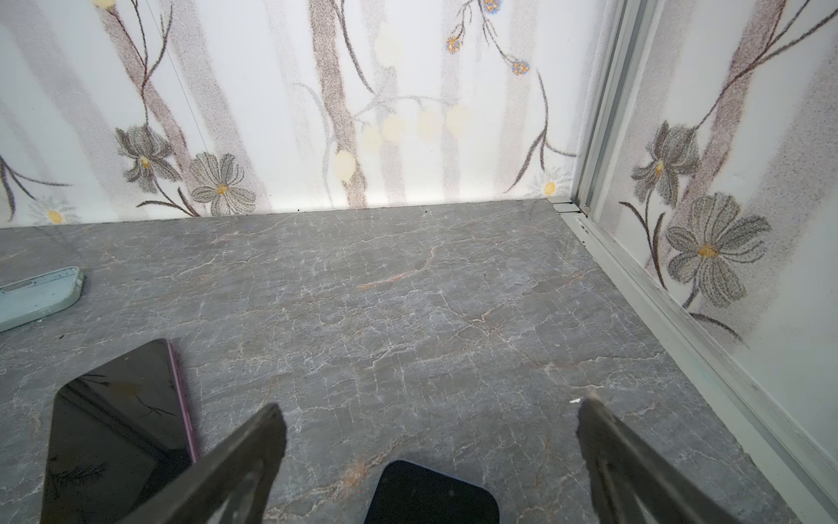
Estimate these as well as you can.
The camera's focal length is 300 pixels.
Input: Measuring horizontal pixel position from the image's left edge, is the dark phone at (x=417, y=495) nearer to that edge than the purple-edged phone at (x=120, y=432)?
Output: no
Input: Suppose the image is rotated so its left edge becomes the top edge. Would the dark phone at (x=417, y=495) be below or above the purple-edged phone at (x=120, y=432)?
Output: below
